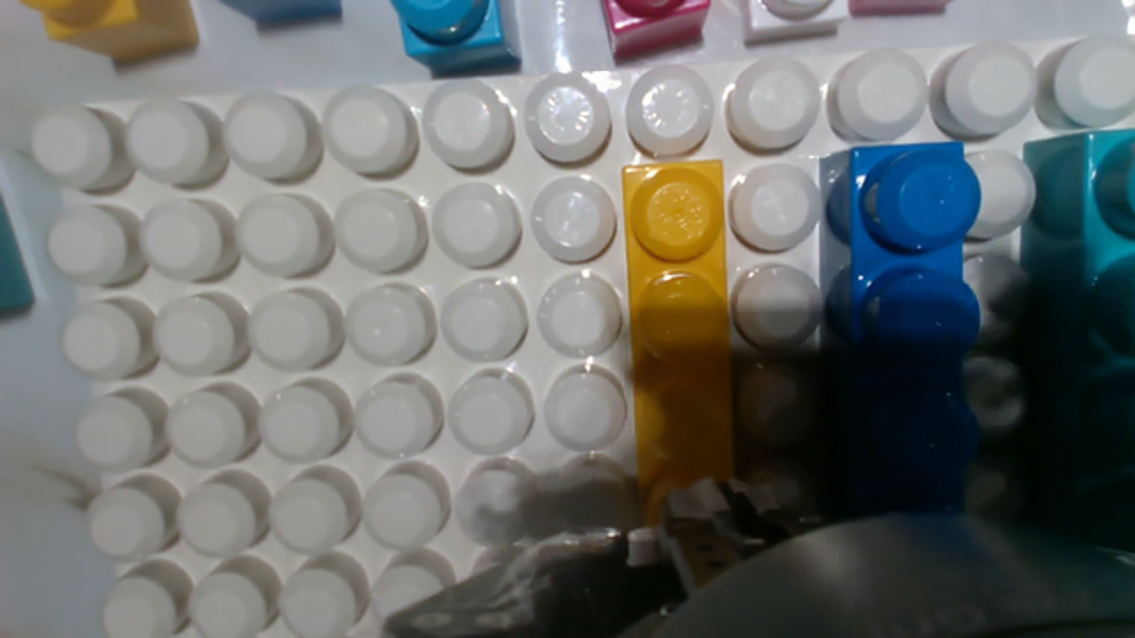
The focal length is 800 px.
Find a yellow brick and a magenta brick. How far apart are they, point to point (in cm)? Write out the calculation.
Yellow brick: pixel (671, 192), depth ≈ 23.9 cm
Magenta brick: pixel (651, 29), depth ≈ 25.3 cm
Gap in the image plane ≈ 5.4 cm
Depth gap = 25.3 - 23.9 = 1.4 cm
Distance = √(gap in the image plane² + depth gap²) = √(5.4² + 1.4²) = 5.6 cm
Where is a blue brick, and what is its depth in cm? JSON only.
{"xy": [451, 52], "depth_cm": 25.2}
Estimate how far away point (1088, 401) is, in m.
0.231
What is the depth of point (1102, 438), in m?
0.230
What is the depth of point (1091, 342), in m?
0.229
